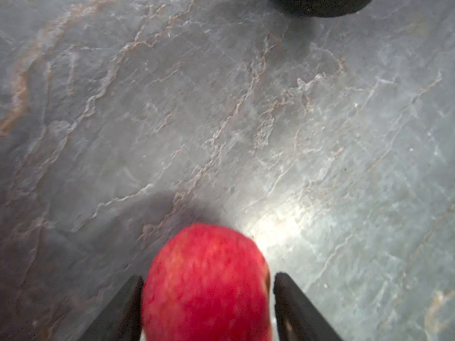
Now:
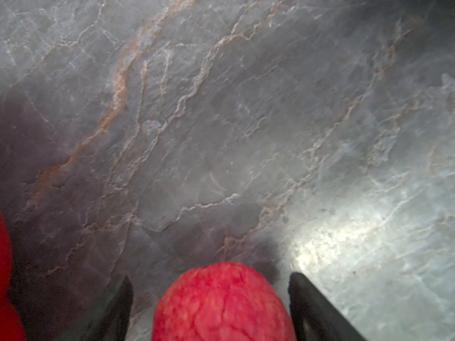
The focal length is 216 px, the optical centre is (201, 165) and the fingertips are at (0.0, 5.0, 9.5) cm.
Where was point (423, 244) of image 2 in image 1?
[297, 205]
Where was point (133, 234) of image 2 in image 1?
[45, 239]
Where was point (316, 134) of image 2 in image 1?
[214, 126]
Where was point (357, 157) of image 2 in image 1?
[247, 143]
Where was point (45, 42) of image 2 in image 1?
out of view
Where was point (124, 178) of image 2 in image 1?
[31, 182]
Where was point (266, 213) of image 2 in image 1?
[178, 198]
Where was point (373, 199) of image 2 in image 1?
[261, 175]
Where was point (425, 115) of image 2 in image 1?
[289, 108]
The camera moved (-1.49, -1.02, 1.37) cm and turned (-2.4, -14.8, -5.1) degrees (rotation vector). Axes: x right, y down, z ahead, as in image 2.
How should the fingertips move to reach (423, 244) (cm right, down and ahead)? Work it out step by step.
Same point in image 1: (297, 205)
Lens distortion: small
Without the rotation = (297, 205) rotated by (2.4, 14.8, 5.1) degrees = (369, 214)
Shift in x = 369 - 423 = -54 px
Pixels from centre = 369 - 201 = 168 px
Depth = (focal length · move right - pixels from centre · move ahead) / shift = (216 · (-1.49) - 168 · 1.37) / (-54) = (-321.84 - 230.16) / (-54) = -552 / (-54) = 10.2 cm
Right of the camera ≈ 10.5 cm
Down from the camera ≈ 3.5 cm
Offset = (right, down, depth) - fingertips = (10.5, 3.5, 10.2) - (0.0, 5.0, 9.5) = (10.5, -1.5, 0.7) cm
Between the fingers? no
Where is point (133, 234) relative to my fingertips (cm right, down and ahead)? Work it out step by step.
Same point in image 1: (45, 239)
Lens distortion: small
Without the rotation = (45, 239) rotated by (2.4, 14.8, 5.1) degrees = (115, 210)
Shift in y = 210 - 234 = -24 px
Pixels from centre = 210 - 165 = 45 px
Depth = (focal length · move down - pixels from centre · move ahead) / shift = (216 · (-1.02) - 45 · 1.37) / (-24) = (-220.32 - 61.65) / (-24) = -281.97 / (-24) = 11.7 cm
Right of the camera ≈ -3.7 cm
Down from the camera ≈ 3.5 cm
Offset = (right, down, depth) - fingertips = (-3.7, 3.5, 11.7) - (0.0, 5.0, 9.5) = (-3.7, -1.5, 2.2) cm
Between the fingers? no
